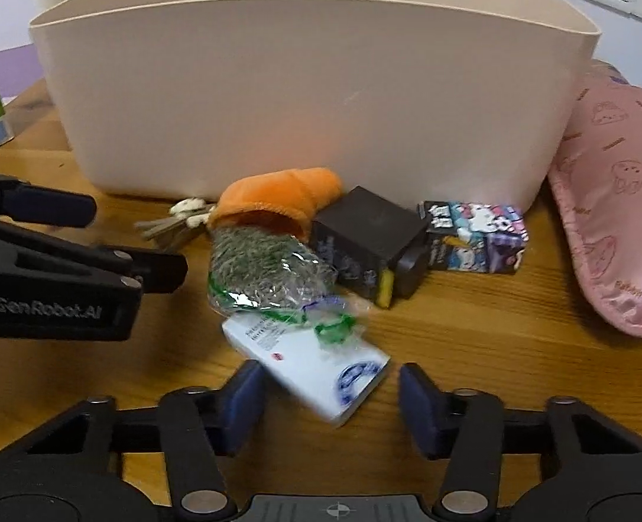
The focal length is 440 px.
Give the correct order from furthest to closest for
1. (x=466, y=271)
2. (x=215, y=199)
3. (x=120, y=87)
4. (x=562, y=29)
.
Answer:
(x=215, y=199)
(x=466, y=271)
(x=120, y=87)
(x=562, y=29)

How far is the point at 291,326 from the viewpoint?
6.30 inches

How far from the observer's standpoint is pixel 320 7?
0.15m

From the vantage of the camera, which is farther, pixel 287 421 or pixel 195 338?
pixel 195 338

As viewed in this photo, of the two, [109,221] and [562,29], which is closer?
[562,29]

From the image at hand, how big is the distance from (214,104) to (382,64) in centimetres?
7.6

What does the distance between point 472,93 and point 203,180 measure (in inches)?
5.50

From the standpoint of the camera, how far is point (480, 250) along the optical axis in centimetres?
20.1

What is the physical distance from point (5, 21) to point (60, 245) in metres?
0.78

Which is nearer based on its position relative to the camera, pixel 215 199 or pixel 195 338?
pixel 195 338

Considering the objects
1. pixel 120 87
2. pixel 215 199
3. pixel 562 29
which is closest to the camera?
pixel 562 29

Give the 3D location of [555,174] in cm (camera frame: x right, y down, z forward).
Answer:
(13.5, -5.1, 22.8)

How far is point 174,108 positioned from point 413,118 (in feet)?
0.36

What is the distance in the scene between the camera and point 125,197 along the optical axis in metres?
0.26

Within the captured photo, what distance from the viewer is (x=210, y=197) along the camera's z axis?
234mm

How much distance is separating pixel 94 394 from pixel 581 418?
0.18 m

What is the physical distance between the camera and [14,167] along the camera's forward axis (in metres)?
0.29

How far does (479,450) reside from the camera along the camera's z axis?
0.07 meters

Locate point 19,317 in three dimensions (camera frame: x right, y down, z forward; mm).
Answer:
(-79, 14, 96)

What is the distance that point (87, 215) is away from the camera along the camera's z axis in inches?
8.47

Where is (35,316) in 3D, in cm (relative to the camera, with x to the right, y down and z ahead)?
(-7.7, 1.4, 10.0)

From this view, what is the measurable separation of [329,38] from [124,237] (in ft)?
0.50

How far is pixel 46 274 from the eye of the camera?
0.336 feet
